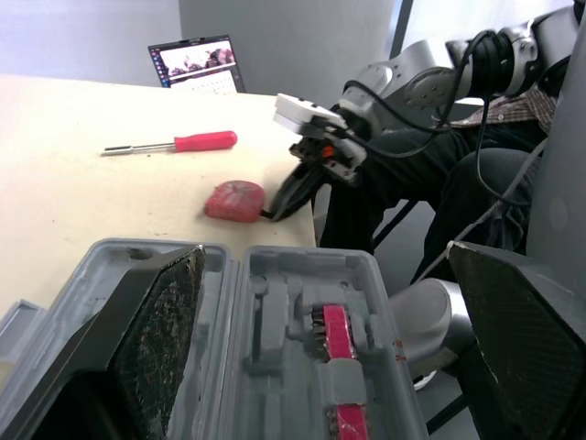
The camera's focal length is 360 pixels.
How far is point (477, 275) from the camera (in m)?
0.090
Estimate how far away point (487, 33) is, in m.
0.340
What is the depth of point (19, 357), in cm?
22.3
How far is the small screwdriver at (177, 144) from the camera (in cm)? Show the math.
Real size ≈ 17.5 cm
Edge pixels: (104, 151), (236, 139)
Size in the image = √((236 − 104)² + (151 − 139)²) = 133 px
Distance from the camera = focal length × real size / size in the image = 360 × 17.5 / 133 = 47.4 cm
